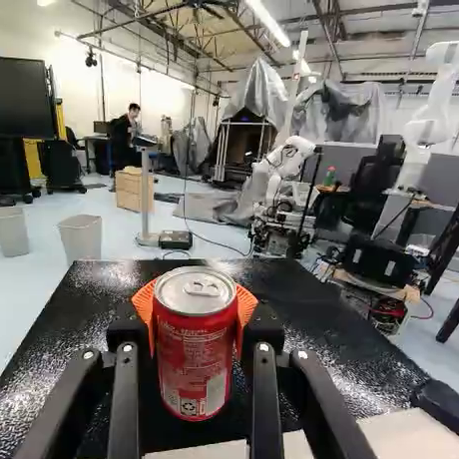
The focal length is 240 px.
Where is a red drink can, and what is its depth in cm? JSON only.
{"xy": [195, 359], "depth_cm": 15.1}
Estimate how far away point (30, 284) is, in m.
1.730
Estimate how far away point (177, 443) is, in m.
0.198
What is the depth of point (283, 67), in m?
6.839
